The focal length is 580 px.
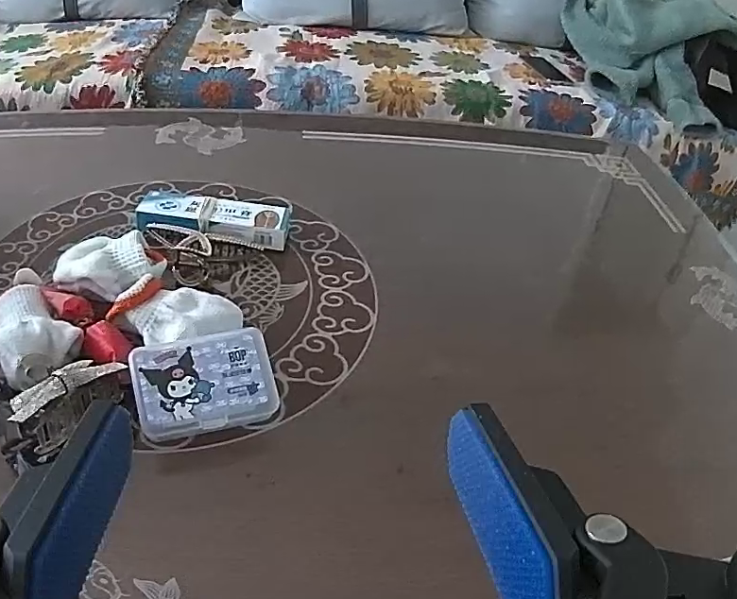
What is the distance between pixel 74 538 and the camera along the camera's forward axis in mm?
81

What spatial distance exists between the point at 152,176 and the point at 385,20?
921 mm

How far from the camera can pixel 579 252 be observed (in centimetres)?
59.2

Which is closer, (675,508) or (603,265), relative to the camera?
(675,508)

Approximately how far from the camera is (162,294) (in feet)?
1.35

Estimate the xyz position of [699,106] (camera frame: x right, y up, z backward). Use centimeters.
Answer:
(78.7, 42.4, -114.1)

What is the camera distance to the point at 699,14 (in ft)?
3.63

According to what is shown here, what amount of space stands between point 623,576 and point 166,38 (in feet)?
4.18

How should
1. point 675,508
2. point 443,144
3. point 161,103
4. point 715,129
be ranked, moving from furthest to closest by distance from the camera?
1. point 715,129
2. point 161,103
3. point 443,144
4. point 675,508

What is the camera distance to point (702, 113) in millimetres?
1127

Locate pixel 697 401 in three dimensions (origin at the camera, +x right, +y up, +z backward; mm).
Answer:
(296, -93, -454)

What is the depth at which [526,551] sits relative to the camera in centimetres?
8.3

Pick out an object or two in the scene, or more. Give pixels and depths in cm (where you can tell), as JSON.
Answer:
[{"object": "desk", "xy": [559, 369], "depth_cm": 46.4}, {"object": "clear cartoon-print case", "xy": [205, 384]}, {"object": "glittery bow clip", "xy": [54, 393], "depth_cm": 31.0}]

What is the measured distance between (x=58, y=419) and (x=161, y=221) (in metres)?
0.22

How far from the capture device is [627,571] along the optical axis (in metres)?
0.07

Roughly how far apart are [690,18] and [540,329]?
110.9cm

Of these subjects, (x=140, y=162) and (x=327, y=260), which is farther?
(x=140, y=162)

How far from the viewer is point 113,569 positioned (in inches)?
11.48
